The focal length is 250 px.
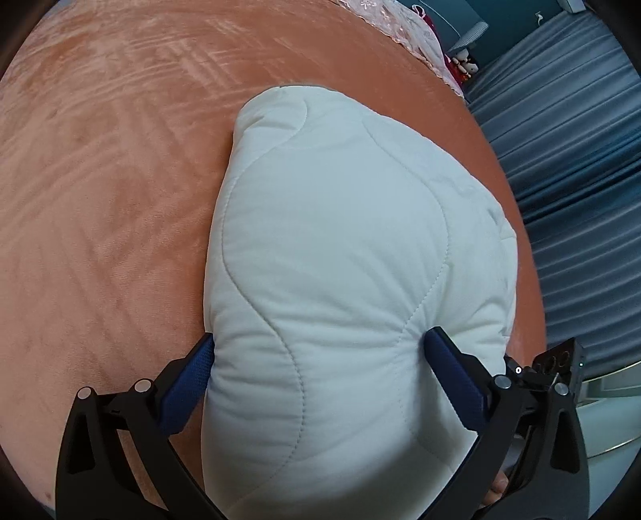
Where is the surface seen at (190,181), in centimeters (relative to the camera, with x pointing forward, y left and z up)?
(14.8, 9.0, 5.4)

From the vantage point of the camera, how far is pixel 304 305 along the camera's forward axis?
95 millimetres

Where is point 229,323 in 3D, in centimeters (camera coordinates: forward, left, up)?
(9.6, 3.8, -2.6)

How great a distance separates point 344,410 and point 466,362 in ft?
0.171

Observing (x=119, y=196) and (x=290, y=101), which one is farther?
(x=290, y=101)

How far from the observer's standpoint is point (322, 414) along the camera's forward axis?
8.4cm

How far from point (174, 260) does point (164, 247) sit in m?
0.010

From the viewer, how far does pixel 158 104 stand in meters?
0.148

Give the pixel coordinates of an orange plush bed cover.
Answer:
[100,180]

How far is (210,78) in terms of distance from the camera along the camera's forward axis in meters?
0.184

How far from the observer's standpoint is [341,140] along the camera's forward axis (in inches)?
5.07

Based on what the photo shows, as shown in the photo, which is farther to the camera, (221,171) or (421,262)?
(221,171)

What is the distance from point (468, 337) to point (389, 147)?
12.1cm

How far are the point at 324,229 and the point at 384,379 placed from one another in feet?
0.234

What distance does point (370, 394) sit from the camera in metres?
0.092

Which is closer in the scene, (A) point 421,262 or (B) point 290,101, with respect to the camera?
(A) point 421,262

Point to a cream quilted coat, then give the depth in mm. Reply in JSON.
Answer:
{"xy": [341, 220], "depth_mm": 108}

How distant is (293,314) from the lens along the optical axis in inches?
3.68

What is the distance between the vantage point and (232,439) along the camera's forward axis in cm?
8.3
